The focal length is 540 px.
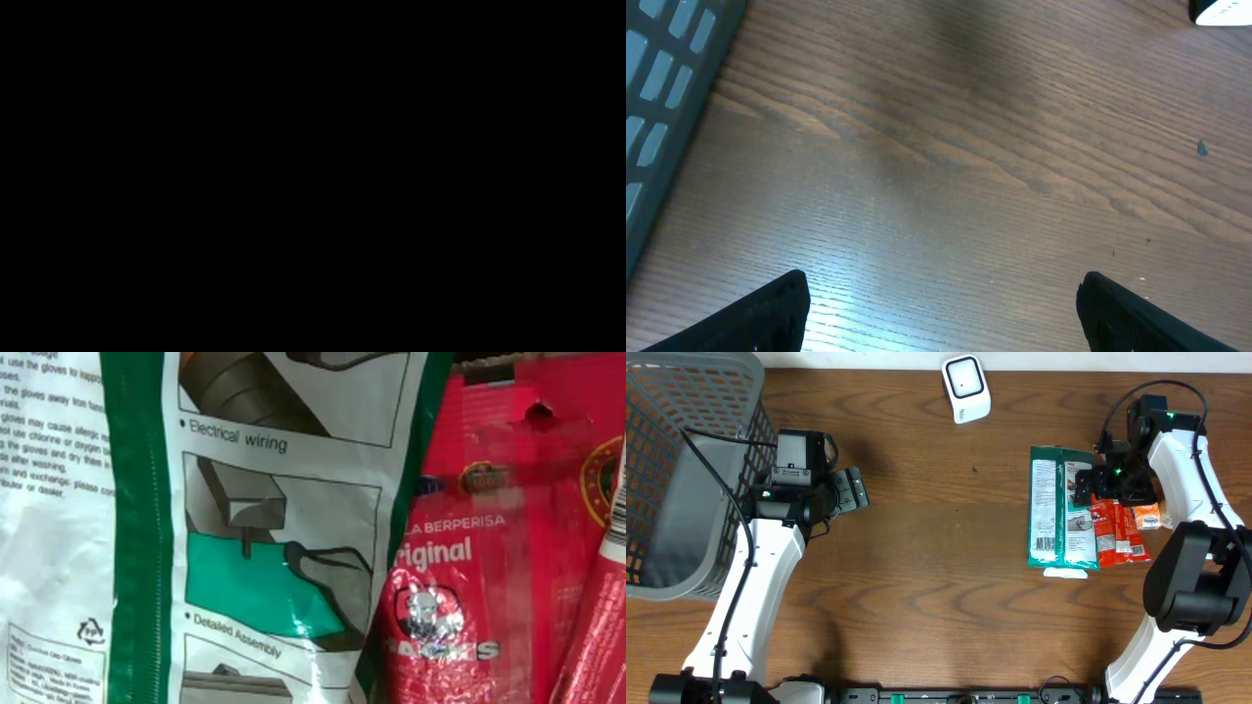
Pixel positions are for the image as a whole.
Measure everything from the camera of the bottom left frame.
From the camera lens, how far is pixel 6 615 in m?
0.161

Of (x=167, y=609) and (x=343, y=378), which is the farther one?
(x=167, y=609)

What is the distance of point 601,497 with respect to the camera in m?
0.125

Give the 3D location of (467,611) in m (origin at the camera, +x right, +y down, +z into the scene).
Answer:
(0.040, 0.022, 0.136)

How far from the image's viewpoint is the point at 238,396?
0.116 meters

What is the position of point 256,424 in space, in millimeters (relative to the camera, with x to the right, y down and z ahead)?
(-12, -22, 116)

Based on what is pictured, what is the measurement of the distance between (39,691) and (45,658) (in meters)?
0.012

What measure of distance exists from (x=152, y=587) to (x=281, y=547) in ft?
0.138

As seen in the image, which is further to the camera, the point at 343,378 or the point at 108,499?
the point at 108,499

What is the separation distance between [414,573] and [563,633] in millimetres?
42

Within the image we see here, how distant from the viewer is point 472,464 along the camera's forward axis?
0.132 metres

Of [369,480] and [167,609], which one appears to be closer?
[369,480]

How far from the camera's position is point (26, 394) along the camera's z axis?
144 mm

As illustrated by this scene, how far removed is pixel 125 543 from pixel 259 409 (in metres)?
0.054

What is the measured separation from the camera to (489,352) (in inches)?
5.43

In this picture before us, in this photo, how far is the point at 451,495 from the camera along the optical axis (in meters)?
0.133

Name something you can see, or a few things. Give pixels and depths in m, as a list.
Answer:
- green-and-white packet [242, 523]: 0.123 m
- red sachet [451, 656]: 0.141 m

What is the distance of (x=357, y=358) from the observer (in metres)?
0.115
